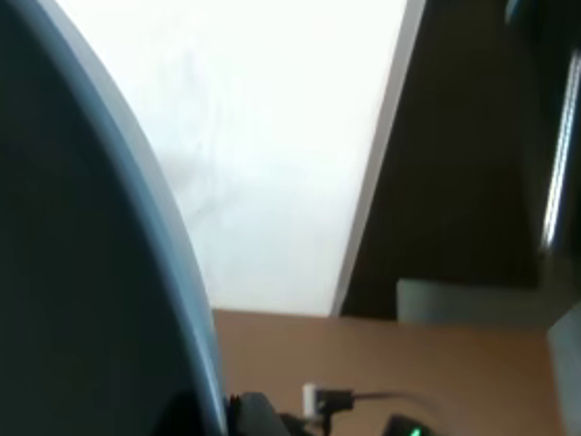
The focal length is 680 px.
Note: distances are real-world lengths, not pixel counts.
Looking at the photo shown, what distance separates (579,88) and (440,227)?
62.6cm

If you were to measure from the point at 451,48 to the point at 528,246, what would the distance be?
0.762 meters

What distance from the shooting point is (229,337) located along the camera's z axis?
1293 millimetres

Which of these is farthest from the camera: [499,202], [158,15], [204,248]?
[499,202]

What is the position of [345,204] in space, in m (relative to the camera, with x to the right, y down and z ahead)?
(0.073, -0.020, 0.960)

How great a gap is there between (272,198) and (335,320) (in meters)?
0.477

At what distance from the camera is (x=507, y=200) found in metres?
2.357

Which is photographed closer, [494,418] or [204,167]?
[204,167]

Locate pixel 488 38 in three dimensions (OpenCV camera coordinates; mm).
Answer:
(594, -548, 2109)

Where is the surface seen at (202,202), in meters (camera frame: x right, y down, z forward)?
(-0.128, -0.022, 0.953)

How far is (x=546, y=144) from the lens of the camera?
88.75 inches

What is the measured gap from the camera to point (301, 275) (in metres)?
1.169

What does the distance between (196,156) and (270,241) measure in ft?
0.829

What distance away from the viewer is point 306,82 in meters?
0.727

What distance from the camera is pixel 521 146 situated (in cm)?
226.3

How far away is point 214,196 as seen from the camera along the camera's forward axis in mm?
935

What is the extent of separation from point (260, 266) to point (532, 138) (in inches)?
55.60

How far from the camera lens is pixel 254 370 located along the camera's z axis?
1.266 meters

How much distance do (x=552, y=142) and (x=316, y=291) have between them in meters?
1.337

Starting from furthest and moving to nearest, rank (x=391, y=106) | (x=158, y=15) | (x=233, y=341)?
1. (x=233, y=341)
2. (x=391, y=106)
3. (x=158, y=15)

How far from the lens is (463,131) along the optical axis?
2.254 meters

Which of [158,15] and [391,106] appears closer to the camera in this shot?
[158,15]
